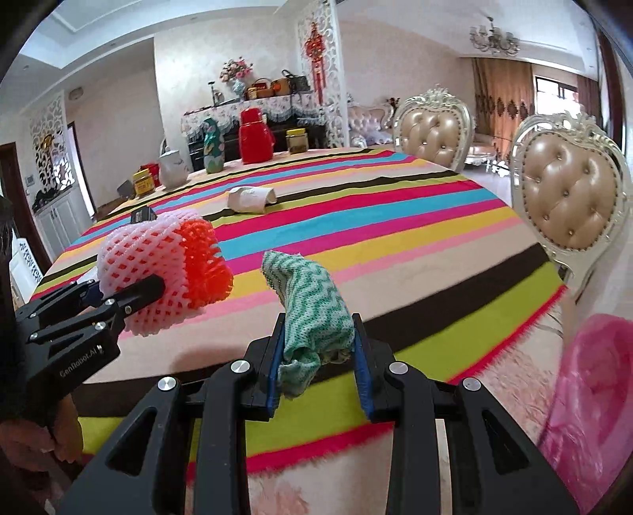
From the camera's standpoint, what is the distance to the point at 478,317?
19.8 centimetres

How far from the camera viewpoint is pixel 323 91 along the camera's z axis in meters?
2.306

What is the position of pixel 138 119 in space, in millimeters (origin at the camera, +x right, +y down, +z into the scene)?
(-2764, -2177, 2482)

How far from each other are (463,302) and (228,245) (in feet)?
1.081

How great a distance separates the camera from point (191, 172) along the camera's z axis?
7.549ft

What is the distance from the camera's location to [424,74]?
10.358 feet

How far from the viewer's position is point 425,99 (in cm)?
106.7

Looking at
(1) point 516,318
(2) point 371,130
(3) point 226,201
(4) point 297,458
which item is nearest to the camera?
(4) point 297,458

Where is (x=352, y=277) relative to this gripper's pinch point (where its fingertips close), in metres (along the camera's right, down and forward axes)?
(0.036, -0.019, 0.141)

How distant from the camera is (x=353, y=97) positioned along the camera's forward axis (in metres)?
2.977

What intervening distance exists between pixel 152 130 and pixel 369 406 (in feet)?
13.720

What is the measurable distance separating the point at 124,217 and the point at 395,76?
166.21 inches

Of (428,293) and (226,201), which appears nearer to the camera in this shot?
(428,293)

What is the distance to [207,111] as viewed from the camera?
2043 millimetres

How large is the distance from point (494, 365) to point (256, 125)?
1034 millimetres

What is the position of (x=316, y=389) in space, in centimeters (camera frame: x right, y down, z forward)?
(-0.2, 9.4, 16.4)

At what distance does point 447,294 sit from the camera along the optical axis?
0.230 metres

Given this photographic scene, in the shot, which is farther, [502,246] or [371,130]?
[371,130]

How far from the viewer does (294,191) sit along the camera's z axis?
552 millimetres

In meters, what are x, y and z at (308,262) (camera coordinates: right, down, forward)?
(-0.005, 0.000, 0.126)

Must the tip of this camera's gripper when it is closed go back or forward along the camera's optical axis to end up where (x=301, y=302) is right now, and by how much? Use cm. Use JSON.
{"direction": "back", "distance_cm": 2.1}

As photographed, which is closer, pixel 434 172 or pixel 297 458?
pixel 297 458

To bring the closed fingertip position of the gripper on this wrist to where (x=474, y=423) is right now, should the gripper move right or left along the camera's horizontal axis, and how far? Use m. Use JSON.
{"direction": "right", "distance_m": 0.044}

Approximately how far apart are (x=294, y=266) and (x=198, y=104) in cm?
305.4

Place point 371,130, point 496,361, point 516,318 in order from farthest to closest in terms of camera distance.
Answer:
point 371,130 → point 516,318 → point 496,361

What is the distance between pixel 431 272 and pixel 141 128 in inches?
165.61

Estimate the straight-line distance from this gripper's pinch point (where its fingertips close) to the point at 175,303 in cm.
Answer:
11.0
